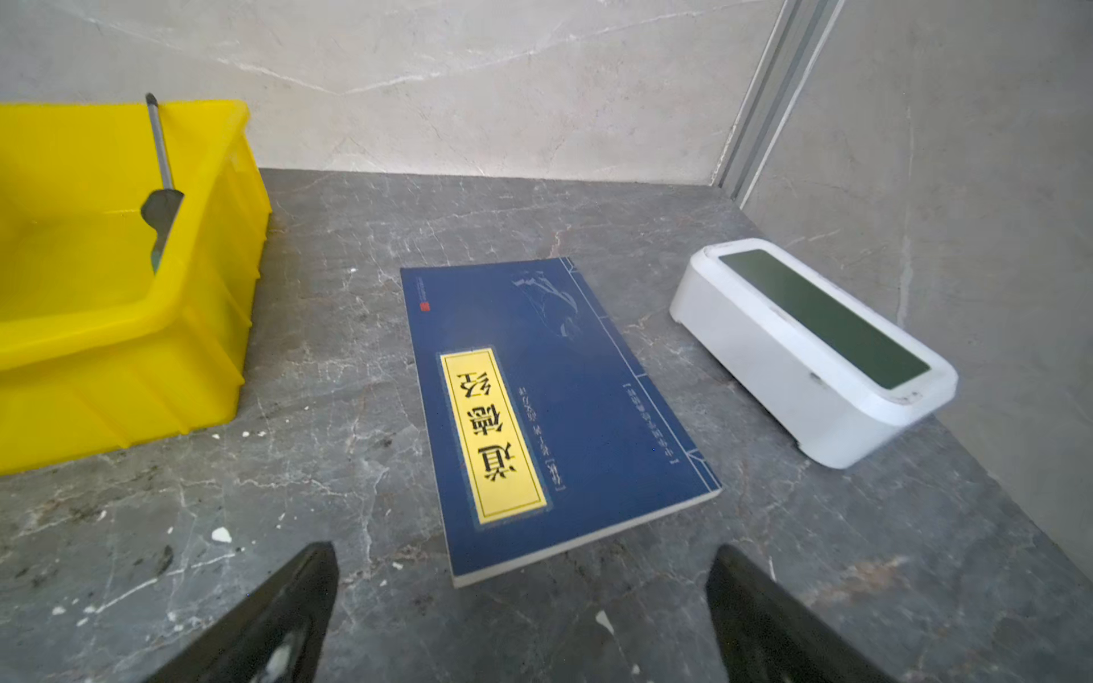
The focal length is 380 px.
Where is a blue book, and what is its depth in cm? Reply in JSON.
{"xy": [567, 456], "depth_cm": 18.8}
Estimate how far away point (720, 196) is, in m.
0.43
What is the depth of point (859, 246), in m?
0.34
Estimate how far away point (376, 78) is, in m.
0.37
